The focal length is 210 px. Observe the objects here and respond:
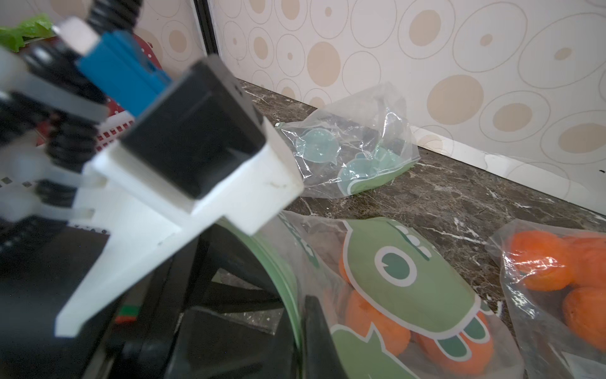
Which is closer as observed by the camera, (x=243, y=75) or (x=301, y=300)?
(x=301, y=300)

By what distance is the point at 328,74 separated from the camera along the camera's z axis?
59.4cm

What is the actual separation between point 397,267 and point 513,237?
0.205m

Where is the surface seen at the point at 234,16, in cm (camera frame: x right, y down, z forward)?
(-20.8, -49.3, 65.0)

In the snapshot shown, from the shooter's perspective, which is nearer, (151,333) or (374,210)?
(151,333)

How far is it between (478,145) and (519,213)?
6.74 inches

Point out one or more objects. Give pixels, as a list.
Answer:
- oranges (366, 321)

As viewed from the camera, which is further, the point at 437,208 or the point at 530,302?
the point at 437,208

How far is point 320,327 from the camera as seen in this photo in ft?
0.244

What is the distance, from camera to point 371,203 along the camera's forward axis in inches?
15.60

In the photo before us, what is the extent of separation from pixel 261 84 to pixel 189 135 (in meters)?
0.764

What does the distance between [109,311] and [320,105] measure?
660mm

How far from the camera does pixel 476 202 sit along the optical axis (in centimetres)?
40.7

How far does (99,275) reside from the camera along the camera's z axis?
2.65 inches

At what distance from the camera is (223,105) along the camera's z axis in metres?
0.053

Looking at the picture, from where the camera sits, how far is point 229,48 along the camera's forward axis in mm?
728

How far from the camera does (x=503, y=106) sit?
431 millimetres

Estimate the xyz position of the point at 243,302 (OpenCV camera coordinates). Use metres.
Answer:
(-0.040, 0.073, 0.146)
